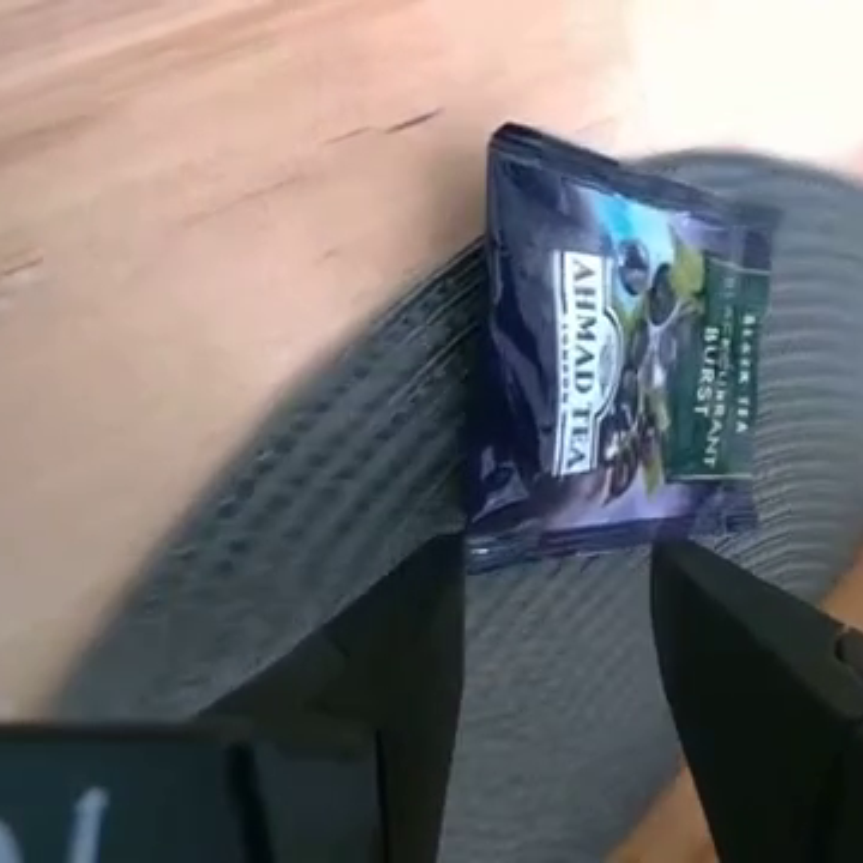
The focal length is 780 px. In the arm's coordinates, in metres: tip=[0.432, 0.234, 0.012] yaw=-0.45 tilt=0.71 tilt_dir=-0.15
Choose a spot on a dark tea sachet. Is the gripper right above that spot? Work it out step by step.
Dark tea sachet: at (631, 260)
Where the gripper would land: (522, 559)
Offset right in the image ≈ 0.018 m
Offset up in the image ≈ 0.044 m
Image right, in the arm's axes = (cos(yaw), sin(yaw)) = (cos(-0.45), sin(-0.45)) = (0.900, -0.435)
Image up, in the arm's axes = (-sin(yaw), cos(yaw)) = (0.435, 0.900)
Move = offset right × image right + offset up × image up = 0.018 × (0.900, -0.435) + 0.044 × (0.435, 0.900) = (0.035, 0.032) m
Target = tip + move = (0.432, 0.234) + (0.035, 0.032) = (0.467, 0.266) m
Length of the move = √(0.035² + 0.032²) = 0.047 m
Lined up (within 0.02 m)? 0.047 ≥ 0.02, so no
